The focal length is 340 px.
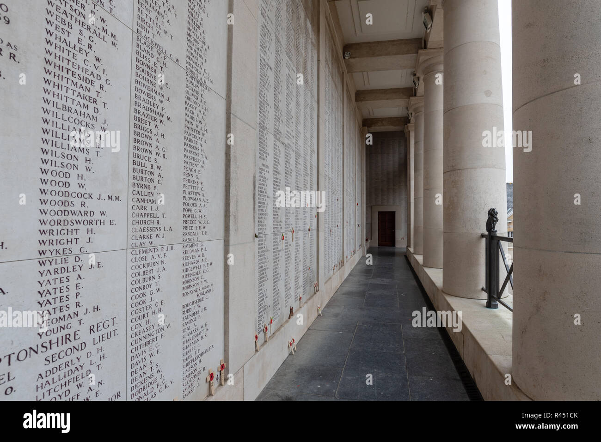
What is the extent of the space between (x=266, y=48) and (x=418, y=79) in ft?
34.6

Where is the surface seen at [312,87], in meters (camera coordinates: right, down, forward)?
(0.25, -2.77, 6.91)

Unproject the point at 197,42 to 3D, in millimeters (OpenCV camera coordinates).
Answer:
(-792, -1372, 2568)

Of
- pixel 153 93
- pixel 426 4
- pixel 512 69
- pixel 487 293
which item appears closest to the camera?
pixel 153 93

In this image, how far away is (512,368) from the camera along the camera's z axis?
108 inches

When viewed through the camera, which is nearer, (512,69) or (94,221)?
(94,221)

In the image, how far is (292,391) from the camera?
3748 mm

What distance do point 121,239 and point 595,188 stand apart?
109 inches

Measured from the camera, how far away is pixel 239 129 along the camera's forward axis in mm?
3191

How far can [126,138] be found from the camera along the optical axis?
6.02 feet

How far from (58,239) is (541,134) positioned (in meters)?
2.93

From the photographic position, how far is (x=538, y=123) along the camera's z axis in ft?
7.68

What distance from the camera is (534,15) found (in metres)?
2.41

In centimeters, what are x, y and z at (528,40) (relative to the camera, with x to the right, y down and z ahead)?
(168, -133, 247)

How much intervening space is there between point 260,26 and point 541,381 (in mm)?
4270

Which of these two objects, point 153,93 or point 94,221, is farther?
point 153,93

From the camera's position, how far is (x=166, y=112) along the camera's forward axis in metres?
2.19

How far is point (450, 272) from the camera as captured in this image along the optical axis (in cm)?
618

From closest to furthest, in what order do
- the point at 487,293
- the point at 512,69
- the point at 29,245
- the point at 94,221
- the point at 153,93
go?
the point at 29,245
the point at 94,221
the point at 153,93
the point at 512,69
the point at 487,293

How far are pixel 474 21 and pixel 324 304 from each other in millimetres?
6244

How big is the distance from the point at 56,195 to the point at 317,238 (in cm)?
601

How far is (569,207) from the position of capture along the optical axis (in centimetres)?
212
